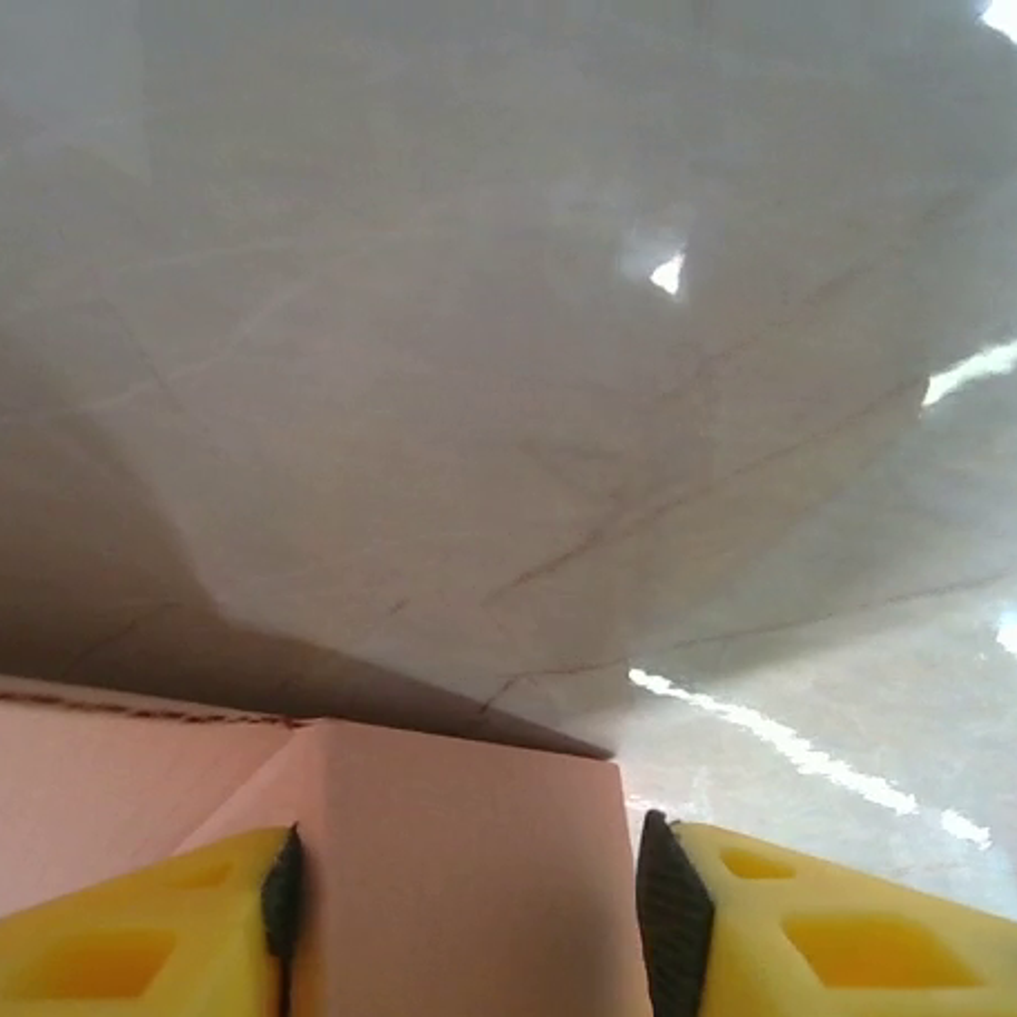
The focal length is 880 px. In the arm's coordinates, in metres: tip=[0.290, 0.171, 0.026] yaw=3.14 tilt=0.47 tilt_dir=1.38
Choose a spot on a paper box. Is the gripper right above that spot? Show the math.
Paper box: at (453, 837)
Where the gripper would land: (478, 868)
Gap right in the image ≈ -0.003 m
Gap up in the image ≈ 0.006 m
Image right, in the arm's axes = (cos(yaw), sin(yaw)) = (cos(3.14), sin(3.14)) = (-1.000, 0.002)
Image up, in the arm's axes = (-sin(yaw), cos(yaw)) = (-0.002, -1.000)
Move = gap right · image right + gap up · image up = -0.003 · (-1.000, 0.002) + 0.006 · (-0.002, -1.000) = (0.003, -0.006) m
Goal = tip + move = (0.290, 0.171) + (0.003, -0.006) = (0.293, 0.165) m
Distance to move = √(0.003² + (-0.006)²) = 0.007 m
Lined up (within 0.02 m)? 0.007 < 0.02, so yes
